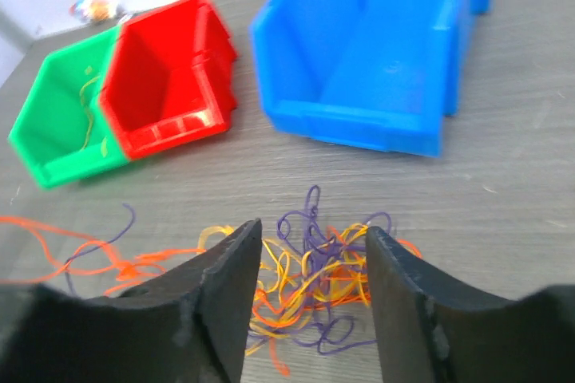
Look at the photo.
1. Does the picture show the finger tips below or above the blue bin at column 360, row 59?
Below.
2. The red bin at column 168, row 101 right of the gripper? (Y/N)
N.
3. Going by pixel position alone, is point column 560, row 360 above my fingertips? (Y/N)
N.
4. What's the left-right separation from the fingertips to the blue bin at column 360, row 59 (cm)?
4.7 cm to the right.
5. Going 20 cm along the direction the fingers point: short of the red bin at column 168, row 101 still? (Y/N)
Y.
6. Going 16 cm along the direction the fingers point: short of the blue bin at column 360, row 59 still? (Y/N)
Y.
